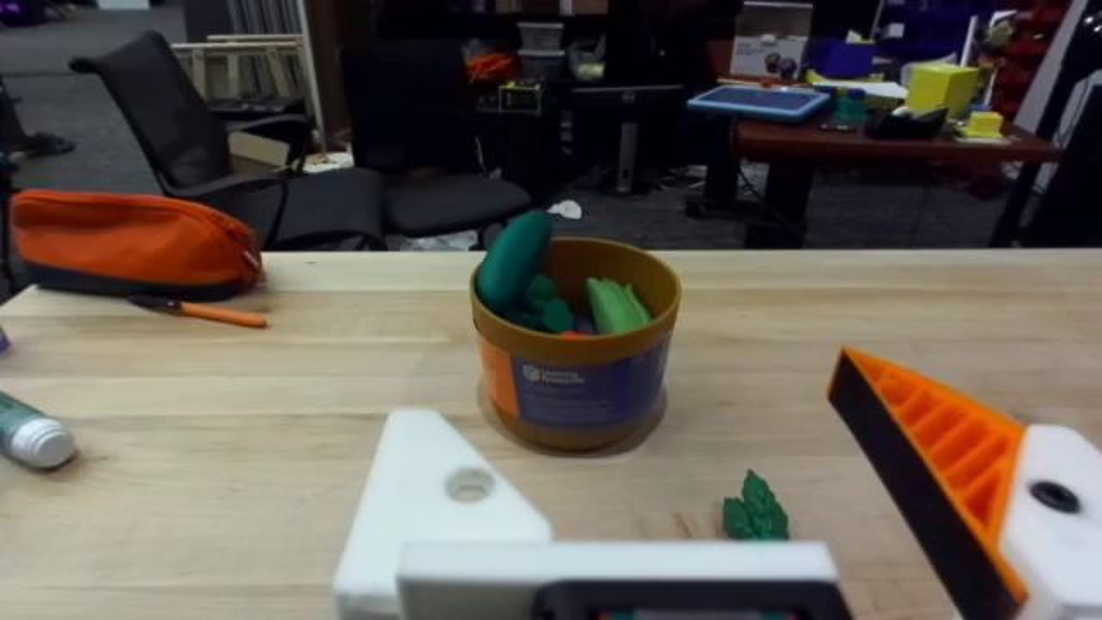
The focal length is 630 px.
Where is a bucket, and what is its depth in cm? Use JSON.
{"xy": [572, 386], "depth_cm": 37.9}
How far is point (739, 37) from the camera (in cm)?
223.6
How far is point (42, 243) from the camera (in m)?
0.58
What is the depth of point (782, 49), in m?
2.14
